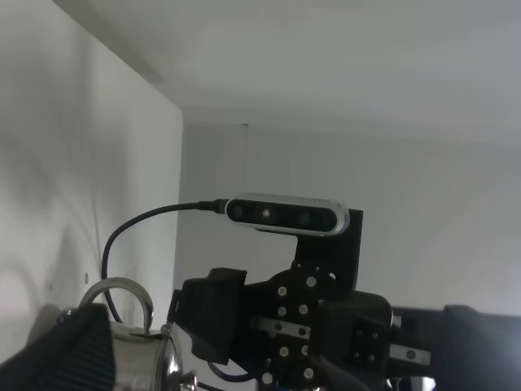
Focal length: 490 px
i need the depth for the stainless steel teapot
Around 0.351 m.
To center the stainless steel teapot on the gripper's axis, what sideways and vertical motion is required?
Left by 0.085 m, down by 0.163 m.
